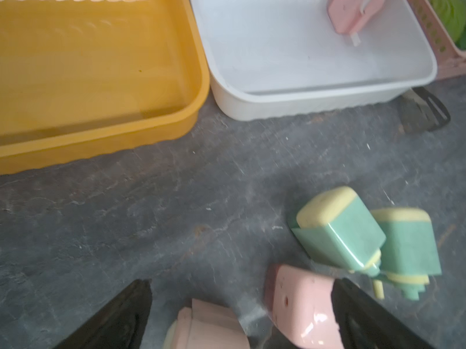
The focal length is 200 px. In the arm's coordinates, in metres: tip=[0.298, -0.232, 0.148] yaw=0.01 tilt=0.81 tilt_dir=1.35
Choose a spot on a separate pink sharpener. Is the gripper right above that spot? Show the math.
Separate pink sharpener: pixel (297, 288)
Where the gripper would land: (211, 261)
Offset right in the image ~ 0.067 m
Offset up in the image ~ -0.017 m
Image right, in the arm's axes = (cos(yaw), sin(yaw)) = (cos(0.01), sin(0.01)) = (1.000, 0.010)
Image up, in the arm's axes = (-sin(yaw), cos(yaw)) = (-0.010, 1.000)
Move = offset right * image right + offset up * image up = 0.067 * (1.000, 0.010) + (-0.017) * (-0.010, 1.000) = (0.067, -0.016) m
Goal = tip + move = (0.298, -0.232) + (0.067, -0.016) = (0.365, -0.248) m
Length of the move = sqrt(0.067**2 + (-0.016)**2) = 0.069 m
Lined up (within 0.02 m)? 0.069 >= 0.02, so no
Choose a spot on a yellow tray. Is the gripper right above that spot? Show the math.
Yellow tray: pixel (85, 78)
Where the gripper would land: (211, 261)
Offset right in the image ~ -0.167 m
Offset up in the image ~ 0.205 m
Image right, in the arm's axes = (cos(yaw), sin(yaw)) = (cos(0.01), sin(0.01)) = (1.000, 0.010)
Image up, in the arm's axes = (-sin(yaw), cos(yaw)) = (-0.010, 1.000)
Move = offset right * image right + offset up * image up = -0.167 * (1.000, 0.010) + 0.205 * (-0.010, 1.000) = (-0.169, 0.203) m
Goal = tip + move = (0.298, -0.232) + (-0.169, 0.203) = (0.129, -0.029) m
Length of the move = sqrt((-0.169)**2 + 0.203**2) = 0.264 m
Lined up (within 0.02 m)? 0.264 >= 0.02, so no
